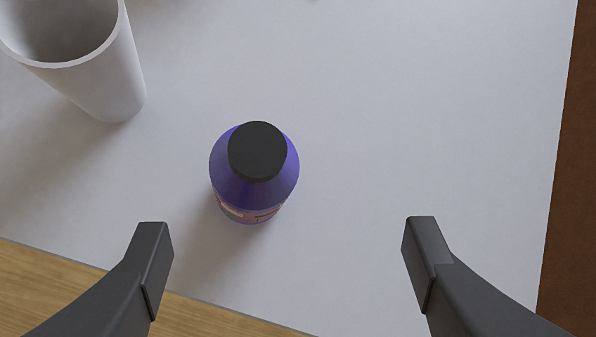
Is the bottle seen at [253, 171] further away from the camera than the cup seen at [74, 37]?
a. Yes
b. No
b.
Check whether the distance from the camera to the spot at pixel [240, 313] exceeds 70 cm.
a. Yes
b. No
b.
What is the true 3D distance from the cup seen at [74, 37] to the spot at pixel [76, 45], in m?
0.007 m
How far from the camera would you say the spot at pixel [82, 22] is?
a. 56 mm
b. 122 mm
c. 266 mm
c.
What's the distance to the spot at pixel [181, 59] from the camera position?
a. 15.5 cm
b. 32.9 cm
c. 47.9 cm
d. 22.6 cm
b.
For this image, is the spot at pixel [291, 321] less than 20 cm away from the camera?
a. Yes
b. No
b.
